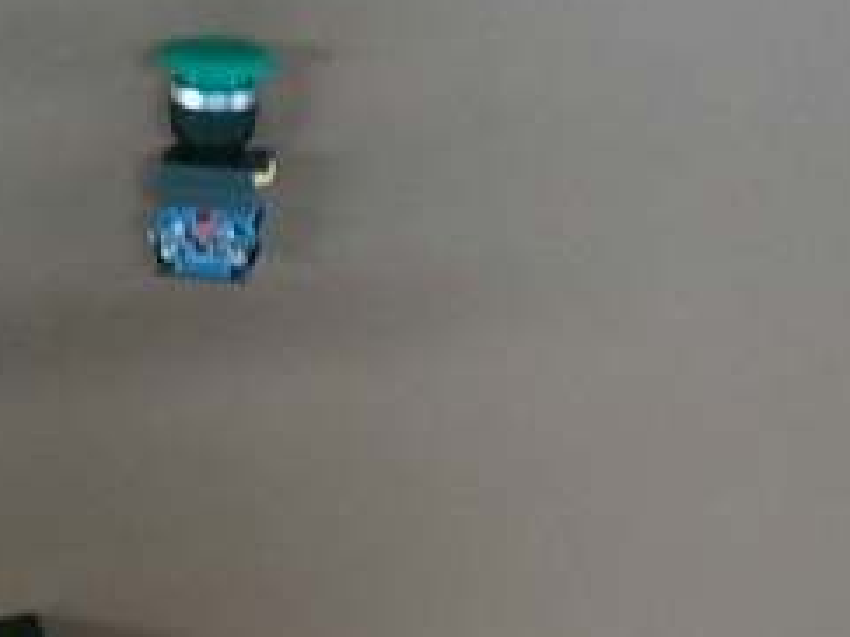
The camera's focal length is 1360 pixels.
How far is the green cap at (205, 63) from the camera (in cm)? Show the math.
True size ≈ 3.6 cm
Endpoints: (162, 63), (274, 63)
Size in the image = 274 − 162 = 112 px
Distance = focal length × true size / size in the image = 1360 × 3.6 / 112 = 43.7 cm
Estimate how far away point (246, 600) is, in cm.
52.4
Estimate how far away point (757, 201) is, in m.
0.480
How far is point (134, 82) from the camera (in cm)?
46.7
